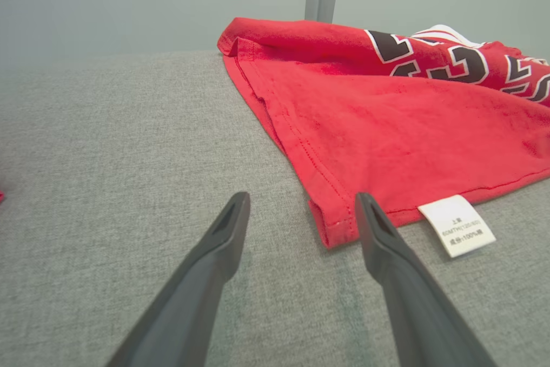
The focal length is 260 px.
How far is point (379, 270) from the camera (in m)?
0.082
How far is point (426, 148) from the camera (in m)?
0.170
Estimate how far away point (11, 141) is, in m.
0.167
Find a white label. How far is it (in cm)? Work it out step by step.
Location: (456, 224)
Endpoints: (441, 199), (474, 249)
Size in pixels = √((474 - 441)² + (249 - 199)²) = 60 px
Actual size ≈ 3.0 cm
Distance = focal length · actual size / size in pixels = 260 · 3.0 / 60 = 13.0 cm
